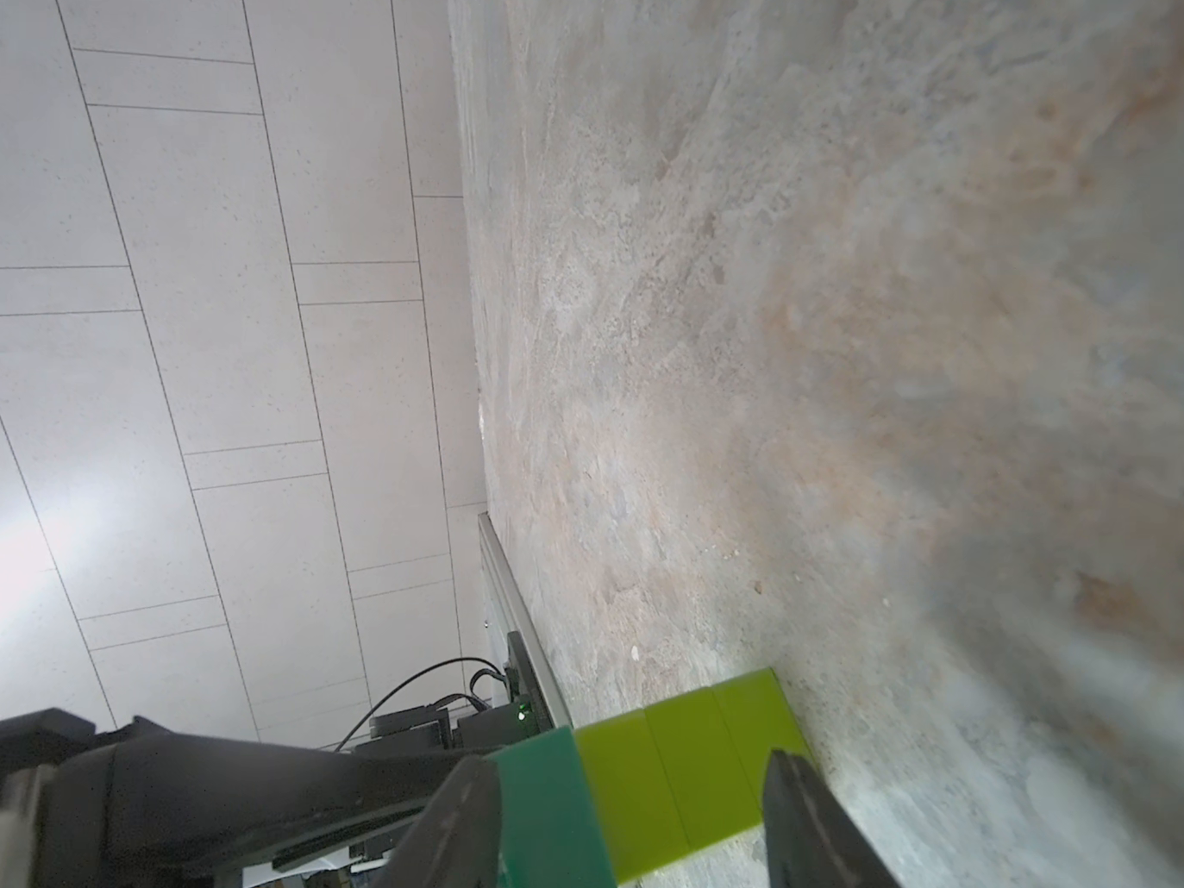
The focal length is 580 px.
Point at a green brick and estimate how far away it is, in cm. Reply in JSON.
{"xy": [633, 800], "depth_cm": 13.9}
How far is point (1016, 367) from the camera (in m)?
0.087
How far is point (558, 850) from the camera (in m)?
0.127
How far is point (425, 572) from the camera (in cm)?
76.7
